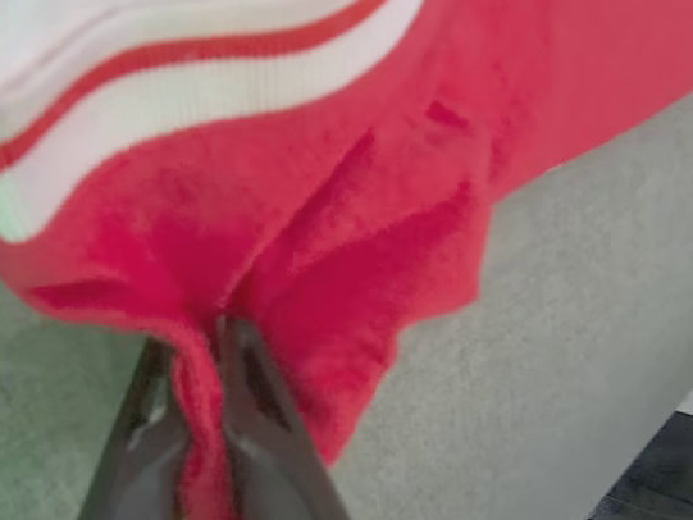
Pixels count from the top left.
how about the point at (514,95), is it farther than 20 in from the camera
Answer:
No.
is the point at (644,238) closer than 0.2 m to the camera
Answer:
No.
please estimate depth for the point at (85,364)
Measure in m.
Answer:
The camera is 0.111 m from the point at (85,364).
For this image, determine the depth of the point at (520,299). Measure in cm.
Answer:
Its depth is about 21.8 cm.
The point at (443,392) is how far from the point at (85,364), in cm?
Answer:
Approximately 11.3 cm.
